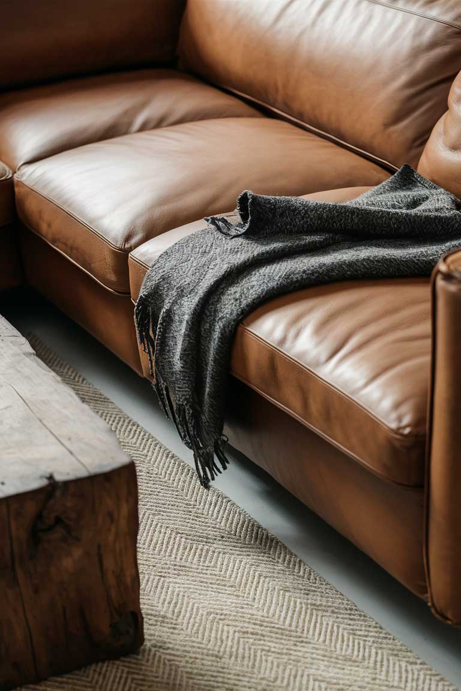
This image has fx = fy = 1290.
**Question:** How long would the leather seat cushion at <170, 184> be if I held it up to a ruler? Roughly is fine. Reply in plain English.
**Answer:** The object referred to as the leather seat cushion at <170, 184> is roughly 0.8 m long.

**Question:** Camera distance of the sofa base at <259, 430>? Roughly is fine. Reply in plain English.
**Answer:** Seen from the camera, the sofa base at <259, 430> lies at a depth of 2.4 m.

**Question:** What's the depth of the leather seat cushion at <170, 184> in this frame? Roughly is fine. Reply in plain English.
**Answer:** The scene depth at the leather seat cushion at <170, 184> is 2.7 m.

